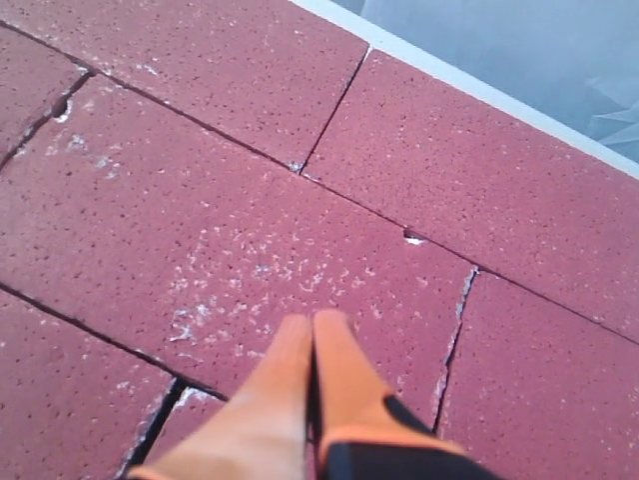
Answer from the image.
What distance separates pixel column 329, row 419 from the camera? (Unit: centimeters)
Around 7.4 cm

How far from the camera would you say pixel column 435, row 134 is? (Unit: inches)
Around 12.0 in

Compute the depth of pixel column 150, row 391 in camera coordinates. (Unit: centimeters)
Around 21.0 cm

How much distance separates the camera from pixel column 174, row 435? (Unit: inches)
Around 8.1 in

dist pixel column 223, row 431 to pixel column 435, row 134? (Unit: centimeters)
Around 26.5 cm

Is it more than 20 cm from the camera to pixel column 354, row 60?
Yes

